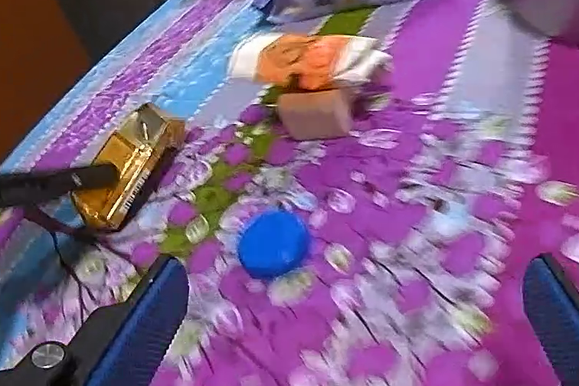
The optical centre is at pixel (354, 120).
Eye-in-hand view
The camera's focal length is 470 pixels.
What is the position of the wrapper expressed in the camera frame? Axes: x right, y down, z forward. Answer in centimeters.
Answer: [-2.8, -4.3, 28.8]
